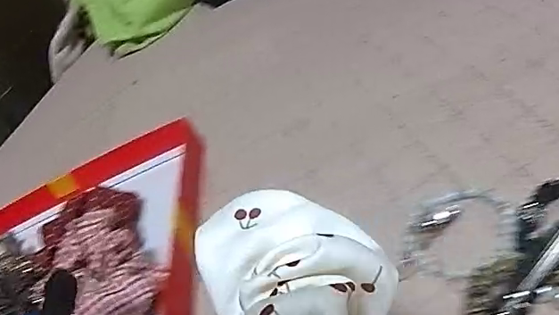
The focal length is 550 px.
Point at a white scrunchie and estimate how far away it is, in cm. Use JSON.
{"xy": [290, 273], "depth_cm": 12.7}
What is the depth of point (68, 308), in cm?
20.2
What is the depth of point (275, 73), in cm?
48.4
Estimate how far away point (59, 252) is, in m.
0.320
